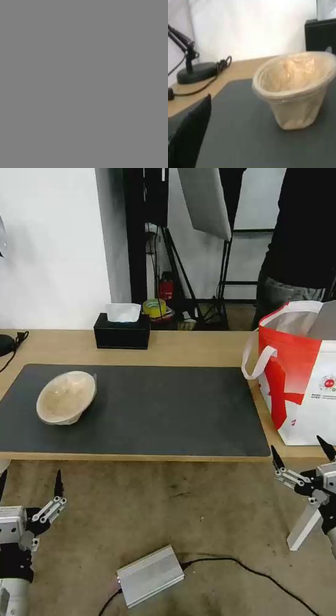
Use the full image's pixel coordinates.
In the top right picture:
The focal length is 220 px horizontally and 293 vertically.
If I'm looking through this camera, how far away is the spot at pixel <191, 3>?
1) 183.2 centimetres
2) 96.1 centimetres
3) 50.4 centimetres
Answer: 2)
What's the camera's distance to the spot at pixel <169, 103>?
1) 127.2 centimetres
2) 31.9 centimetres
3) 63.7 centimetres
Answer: 3)
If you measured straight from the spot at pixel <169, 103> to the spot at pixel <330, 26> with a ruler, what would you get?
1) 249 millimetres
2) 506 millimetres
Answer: 2)
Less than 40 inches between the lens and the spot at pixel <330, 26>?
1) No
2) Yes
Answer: 2)
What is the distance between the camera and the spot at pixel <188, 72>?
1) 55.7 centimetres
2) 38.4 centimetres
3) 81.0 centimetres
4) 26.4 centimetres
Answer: 3)
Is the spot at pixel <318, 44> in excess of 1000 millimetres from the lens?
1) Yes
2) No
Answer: 2)
